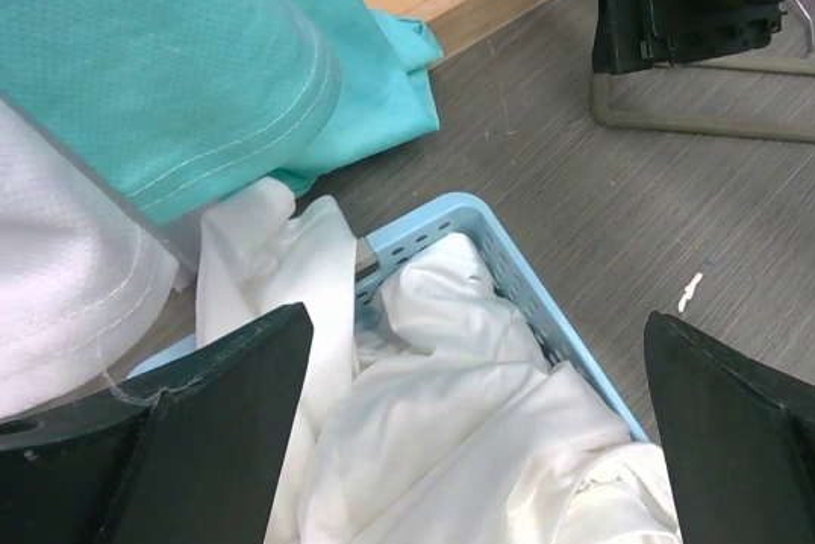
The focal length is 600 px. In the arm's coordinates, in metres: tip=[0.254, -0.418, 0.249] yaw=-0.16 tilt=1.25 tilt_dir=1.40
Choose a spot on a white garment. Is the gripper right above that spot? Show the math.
White garment: pixel (85, 278)
Going straight down, the gripper lands at: (471, 386)
Offset right in the picture ≈ -0.082 m
Offset up in the picture ≈ 0.001 m
Picture right, in the arm's axes = (cos(yaw), sin(yaw)) = (cos(-0.16), sin(-0.16)) = (0.987, -0.159)
Picture up, in the arm's axes = (-sin(yaw), cos(yaw)) = (0.159, 0.987)
Move = offset right × picture right + offset up × picture up = -0.082 × (0.987, -0.159) + 0.001 × (0.159, 0.987) = (-0.081, 0.014) m
Target = tip + move = (0.254, -0.418) + (-0.081, 0.014) = (0.173, -0.404) m
Distance to move = √((-0.081)² + 0.014²) = 0.082 m
Lined up (within 0.02 m)? 0.082 ≥ 0.02, so no
